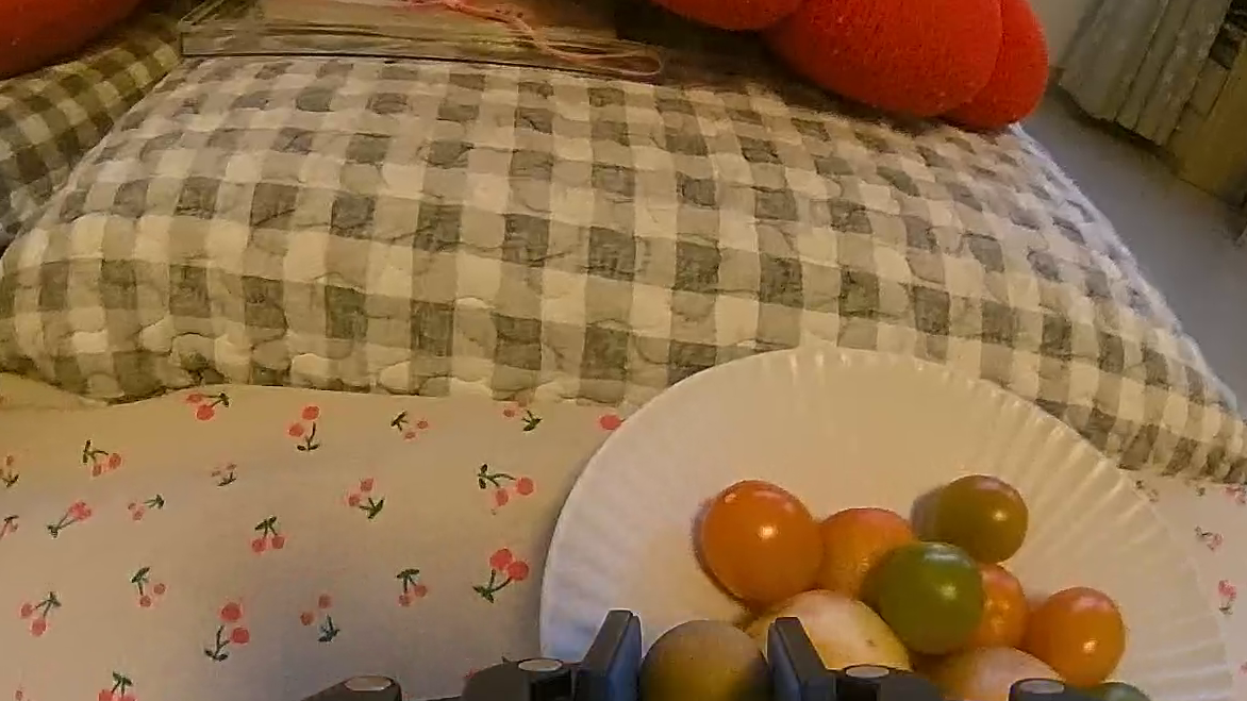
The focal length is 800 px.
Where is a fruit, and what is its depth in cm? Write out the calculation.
Location: (758, 537)
Edges: (705, 569), (812, 516)
Apparent size = √((812 − 705)² + (569 − 516)²) = 119 px
Real size ≈ 3.2 cm
Distance = focal length × real size / apparent size = 800 × 3.2 / 119 = 21.5 cm
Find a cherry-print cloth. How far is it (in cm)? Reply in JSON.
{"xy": [114, 585], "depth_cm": 19.4}
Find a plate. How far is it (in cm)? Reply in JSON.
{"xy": [841, 427], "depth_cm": 25.3}
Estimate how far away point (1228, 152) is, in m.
1.774
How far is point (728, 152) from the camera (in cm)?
30.1
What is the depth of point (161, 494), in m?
0.217
